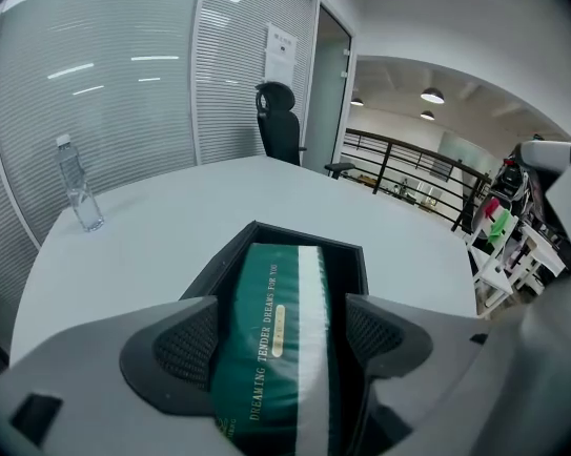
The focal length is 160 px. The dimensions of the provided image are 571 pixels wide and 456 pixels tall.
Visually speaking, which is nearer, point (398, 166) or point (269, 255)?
point (269, 255)

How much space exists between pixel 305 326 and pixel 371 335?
0.041m

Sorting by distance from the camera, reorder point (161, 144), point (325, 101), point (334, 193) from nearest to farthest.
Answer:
point (334, 193), point (161, 144), point (325, 101)

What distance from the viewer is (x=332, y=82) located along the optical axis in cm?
161.2

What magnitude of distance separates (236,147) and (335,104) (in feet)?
5.640

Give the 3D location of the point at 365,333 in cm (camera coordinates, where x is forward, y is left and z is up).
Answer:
(6.7, -4.0, -5.4)

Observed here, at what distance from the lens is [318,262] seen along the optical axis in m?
0.133

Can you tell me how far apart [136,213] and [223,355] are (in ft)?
1.435

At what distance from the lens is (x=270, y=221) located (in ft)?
1.116

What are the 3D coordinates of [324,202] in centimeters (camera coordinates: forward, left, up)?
(43.9, -11.1, 7.3)

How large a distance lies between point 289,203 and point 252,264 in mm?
305

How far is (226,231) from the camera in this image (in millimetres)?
300

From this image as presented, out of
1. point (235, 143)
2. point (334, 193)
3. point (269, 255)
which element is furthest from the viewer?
point (235, 143)

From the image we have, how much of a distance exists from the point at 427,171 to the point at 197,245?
307.5 cm

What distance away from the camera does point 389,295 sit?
20.9 cm

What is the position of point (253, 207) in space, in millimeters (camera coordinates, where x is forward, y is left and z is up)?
(382, 78, 50)

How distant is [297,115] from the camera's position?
4.244ft

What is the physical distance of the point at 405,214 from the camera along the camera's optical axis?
1.412 feet

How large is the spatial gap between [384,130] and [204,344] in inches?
183.10

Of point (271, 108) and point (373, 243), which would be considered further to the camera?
point (271, 108)

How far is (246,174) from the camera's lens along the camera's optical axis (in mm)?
573

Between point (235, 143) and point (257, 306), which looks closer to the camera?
point (257, 306)

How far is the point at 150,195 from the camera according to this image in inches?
15.34
